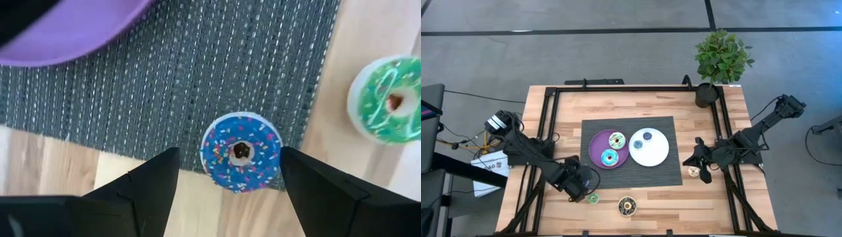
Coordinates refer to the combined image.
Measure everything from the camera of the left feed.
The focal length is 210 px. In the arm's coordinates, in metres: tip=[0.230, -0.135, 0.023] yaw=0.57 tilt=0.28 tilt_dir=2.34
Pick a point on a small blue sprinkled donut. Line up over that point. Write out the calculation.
Small blue sprinkled donut: at (241, 151)
Going straight down, the gripper lands at: (231, 156)
Gap right in the picture: about 0.005 m
Gap up in the picture: about 0.003 m
Picture right, in the arm's axes = (cos(yaw), sin(yaw)) = (cos(0.57), sin(0.57)) = (0.842, 0.540)
Picture up, in the arm's axes = (-sin(yaw), cos(yaw)) = (-0.540, 0.842)
Move = gap right * picture right + gap up * picture up = 0.005 * (0.842, 0.540) + 0.003 * (-0.540, 0.842) = (0.003, 0.005) m
Target = tip + move = (0.230, -0.135) + (0.003, 0.005) = (0.233, -0.130) m
Distance to move = sqrt(0.003^2 + 0.005^2) = 0.006 m
Already lined up (within 0.02 m)? 0.006 < 0.02, so yes
